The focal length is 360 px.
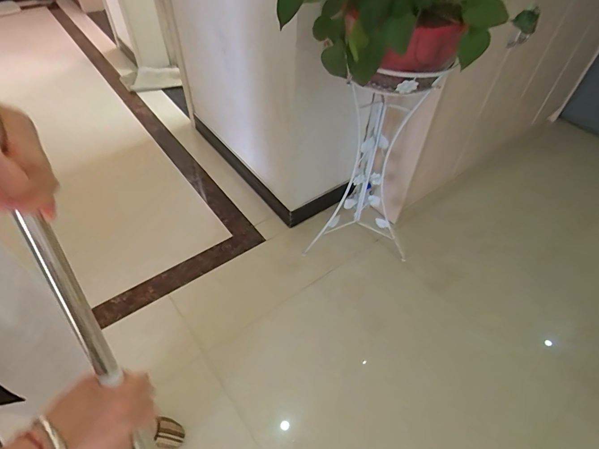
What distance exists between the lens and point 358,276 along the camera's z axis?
1365mm

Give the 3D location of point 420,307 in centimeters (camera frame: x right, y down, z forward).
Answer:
(43.0, 29.5, 127.9)

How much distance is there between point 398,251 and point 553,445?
2.430ft

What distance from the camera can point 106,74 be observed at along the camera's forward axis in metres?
2.326

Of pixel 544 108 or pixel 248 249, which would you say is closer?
pixel 248 249

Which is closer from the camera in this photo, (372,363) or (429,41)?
(429,41)

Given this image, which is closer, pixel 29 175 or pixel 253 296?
pixel 29 175

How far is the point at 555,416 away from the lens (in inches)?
42.74

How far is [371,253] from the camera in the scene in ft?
4.684

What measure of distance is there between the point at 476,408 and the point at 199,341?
89.1cm

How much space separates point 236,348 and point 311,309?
292 millimetres

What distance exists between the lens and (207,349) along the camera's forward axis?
3.851ft

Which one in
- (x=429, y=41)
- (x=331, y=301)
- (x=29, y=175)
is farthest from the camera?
(x=331, y=301)

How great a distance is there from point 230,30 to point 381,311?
112.4 cm

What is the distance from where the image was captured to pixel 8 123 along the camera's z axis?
11.07 inches

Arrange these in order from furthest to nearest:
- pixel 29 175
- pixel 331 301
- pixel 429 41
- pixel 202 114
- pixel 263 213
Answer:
pixel 202 114
pixel 263 213
pixel 331 301
pixel 429 41
pixel 29 175

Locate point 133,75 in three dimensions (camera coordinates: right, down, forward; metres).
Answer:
(-1.018, -0.914, 2.202)

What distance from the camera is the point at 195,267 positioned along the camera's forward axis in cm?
136.4

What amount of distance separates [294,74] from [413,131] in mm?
434

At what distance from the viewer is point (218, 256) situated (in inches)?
55.54

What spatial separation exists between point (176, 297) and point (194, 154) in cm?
83.6

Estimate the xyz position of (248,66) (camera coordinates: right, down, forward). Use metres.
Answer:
(-0.180, -0.557, 1.262)

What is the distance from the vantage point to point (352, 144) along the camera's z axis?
3.906 feet
